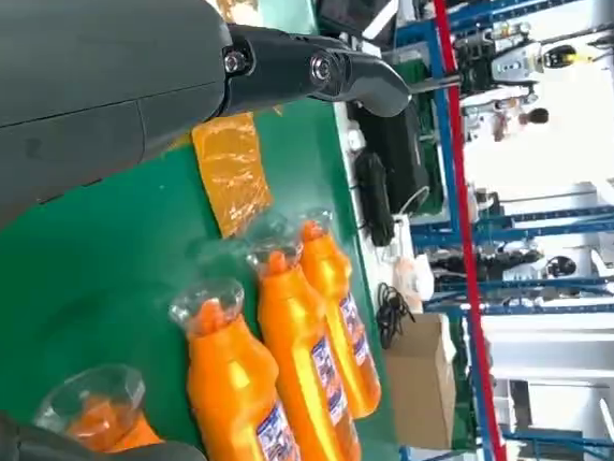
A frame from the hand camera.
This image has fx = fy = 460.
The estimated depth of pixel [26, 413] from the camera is 26.5 centimeters.
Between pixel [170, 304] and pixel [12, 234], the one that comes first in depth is pixel [12, 234].
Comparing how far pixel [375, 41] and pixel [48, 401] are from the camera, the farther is pixel [375, 41].
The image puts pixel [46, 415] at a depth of 26.9 centimeters.
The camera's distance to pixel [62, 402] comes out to 27.5 centimeters.
